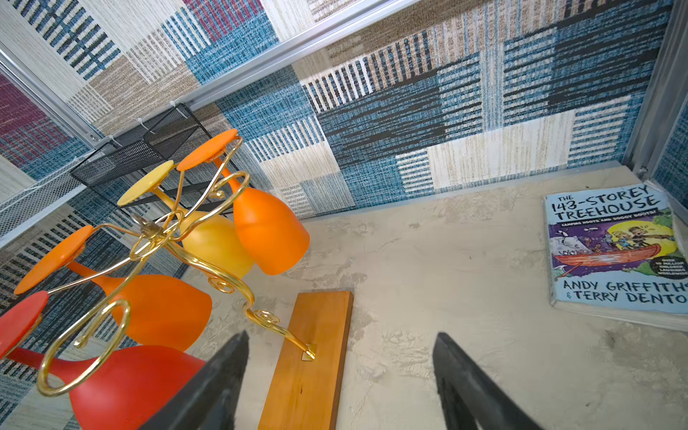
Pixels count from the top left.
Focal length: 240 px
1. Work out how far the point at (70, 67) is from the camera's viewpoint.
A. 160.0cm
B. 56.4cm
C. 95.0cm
B
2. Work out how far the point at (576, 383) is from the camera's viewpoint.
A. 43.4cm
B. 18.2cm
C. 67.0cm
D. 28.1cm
D
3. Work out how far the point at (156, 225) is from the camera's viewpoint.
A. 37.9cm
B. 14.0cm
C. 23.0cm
C
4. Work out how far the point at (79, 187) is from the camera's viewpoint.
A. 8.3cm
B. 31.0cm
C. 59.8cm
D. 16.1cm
C
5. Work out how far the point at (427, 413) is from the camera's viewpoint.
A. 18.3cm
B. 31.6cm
B
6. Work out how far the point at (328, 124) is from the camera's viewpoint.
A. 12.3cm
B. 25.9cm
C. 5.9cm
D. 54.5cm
D
